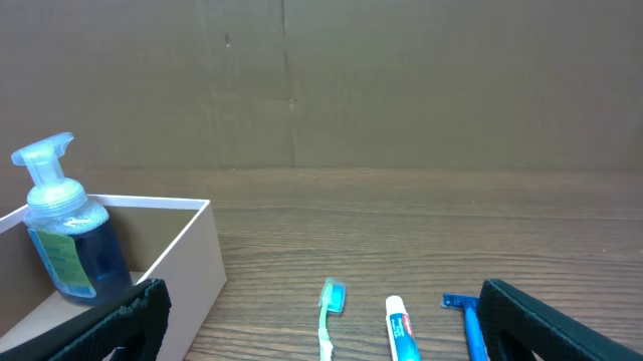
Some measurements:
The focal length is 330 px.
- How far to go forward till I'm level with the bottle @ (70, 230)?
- 17.4 cm
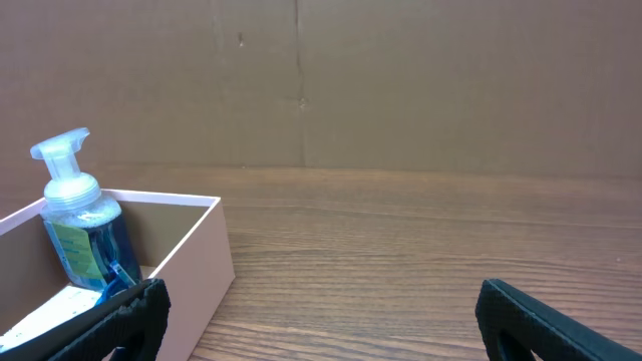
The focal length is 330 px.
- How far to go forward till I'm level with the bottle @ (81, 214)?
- 18.7 cm
